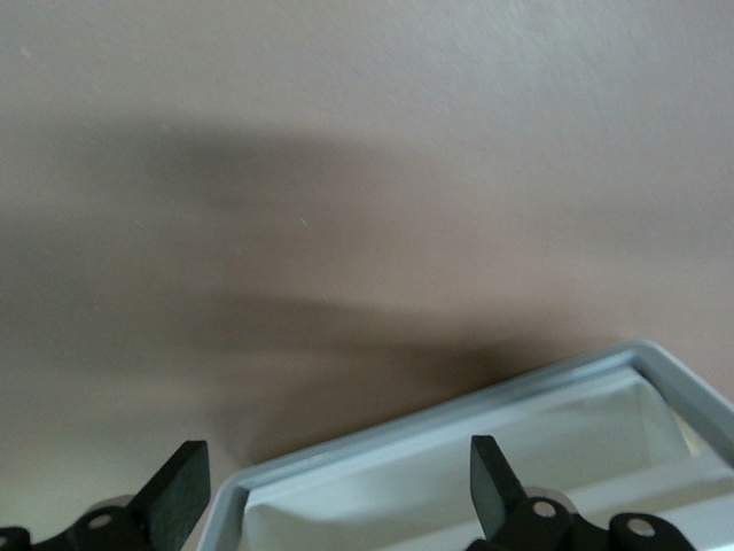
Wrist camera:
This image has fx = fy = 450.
Tell me whether the drawer at [459, 454] is left or right of the end effector.
Right.
how far is the drawer at [459, 454] off the gripper line vertically in the hand cam
Use centimetres. Roughly is fine.
Down by 5 centimetres.
How far must the jaws travel forward to reach the level of the drawer at [459, 454] (centimetres)? Roughly is fine.
9 centimetres.
